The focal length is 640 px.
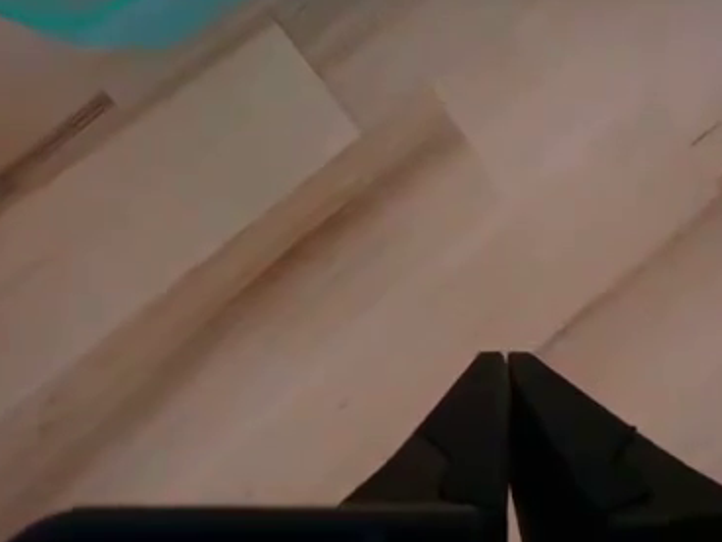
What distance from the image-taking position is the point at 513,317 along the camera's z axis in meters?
0.210

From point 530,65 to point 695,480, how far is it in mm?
168

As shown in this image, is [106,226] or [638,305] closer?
[106,226]

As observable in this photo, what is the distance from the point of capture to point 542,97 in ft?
0.663

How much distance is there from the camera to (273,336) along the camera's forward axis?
20.3 cm

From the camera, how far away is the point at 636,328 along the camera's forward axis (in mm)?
216

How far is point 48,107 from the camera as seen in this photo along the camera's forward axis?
18.9 centimetres

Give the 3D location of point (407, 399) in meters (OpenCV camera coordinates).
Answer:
(0.016, 0.043, 0.210)

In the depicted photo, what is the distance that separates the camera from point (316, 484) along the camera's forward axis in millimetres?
210

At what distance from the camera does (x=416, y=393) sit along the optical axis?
21.0 centimetres

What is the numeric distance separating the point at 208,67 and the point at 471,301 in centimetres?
10.7

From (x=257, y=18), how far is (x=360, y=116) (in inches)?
1.57

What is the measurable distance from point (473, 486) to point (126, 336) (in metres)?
0.159

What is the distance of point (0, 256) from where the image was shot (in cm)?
19.2

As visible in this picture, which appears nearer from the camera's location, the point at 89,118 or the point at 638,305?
the point at 89,118

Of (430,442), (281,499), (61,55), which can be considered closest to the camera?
(430,442)

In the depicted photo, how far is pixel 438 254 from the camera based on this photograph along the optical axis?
205 mm

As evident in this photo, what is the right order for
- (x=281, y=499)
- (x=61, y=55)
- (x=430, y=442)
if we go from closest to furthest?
1. (x=430, y=442)
2. (x=61, y=55)
3. (x=281, y=499)

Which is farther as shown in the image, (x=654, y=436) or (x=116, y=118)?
(x=654, y=436)

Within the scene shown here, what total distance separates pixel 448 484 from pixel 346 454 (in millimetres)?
154

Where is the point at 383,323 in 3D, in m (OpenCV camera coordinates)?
(0.008, 0.017, 0.206)

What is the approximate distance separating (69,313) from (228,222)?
0.052 meters

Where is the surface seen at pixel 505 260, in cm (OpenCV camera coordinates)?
(4.8, -0.4, 20.8)
